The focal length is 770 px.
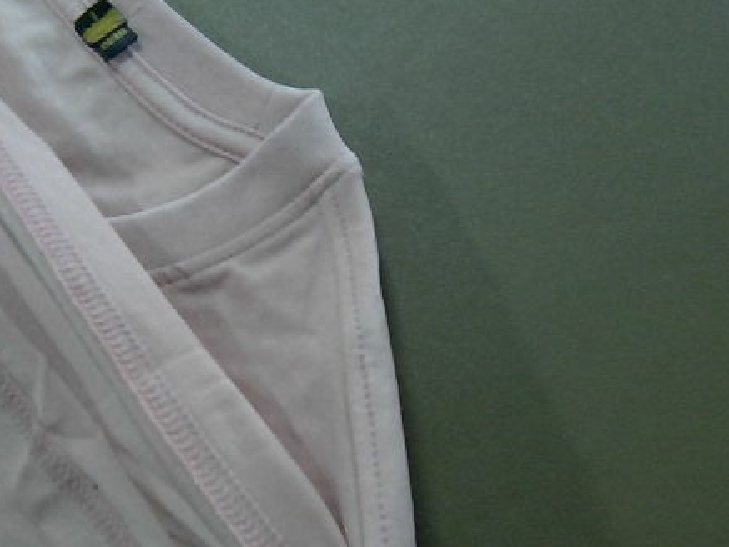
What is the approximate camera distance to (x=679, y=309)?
0.193 meters

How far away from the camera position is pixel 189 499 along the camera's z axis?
0.172 m

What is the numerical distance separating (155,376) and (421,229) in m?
0.076

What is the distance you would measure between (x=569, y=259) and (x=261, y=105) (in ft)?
0.294

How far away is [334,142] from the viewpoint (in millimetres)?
204

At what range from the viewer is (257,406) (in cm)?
18.9

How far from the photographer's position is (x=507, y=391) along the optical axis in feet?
0.623

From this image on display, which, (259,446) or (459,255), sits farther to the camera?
(459,255)

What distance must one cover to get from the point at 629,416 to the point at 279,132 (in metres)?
0.113

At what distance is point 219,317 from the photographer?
0.195 m

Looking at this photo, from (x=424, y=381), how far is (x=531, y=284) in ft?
0.118

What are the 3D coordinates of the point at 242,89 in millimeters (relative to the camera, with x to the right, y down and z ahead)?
(-33, -50, 209)

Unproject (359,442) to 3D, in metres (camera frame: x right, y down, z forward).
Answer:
(-0.001, 0.039, 0.177)

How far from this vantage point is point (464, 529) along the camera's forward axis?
18.3cm

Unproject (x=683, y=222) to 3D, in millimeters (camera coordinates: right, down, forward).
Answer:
(79, -12, 198)

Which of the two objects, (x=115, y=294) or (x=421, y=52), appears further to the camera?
(x=421, y=52)

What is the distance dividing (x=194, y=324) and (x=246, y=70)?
7.1cm

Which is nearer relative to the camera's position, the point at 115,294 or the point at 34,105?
the point at 115,294

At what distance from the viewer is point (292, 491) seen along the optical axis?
17.2 centimetres

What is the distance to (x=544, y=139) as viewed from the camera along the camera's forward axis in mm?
204

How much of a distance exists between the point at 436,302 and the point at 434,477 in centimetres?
4.3
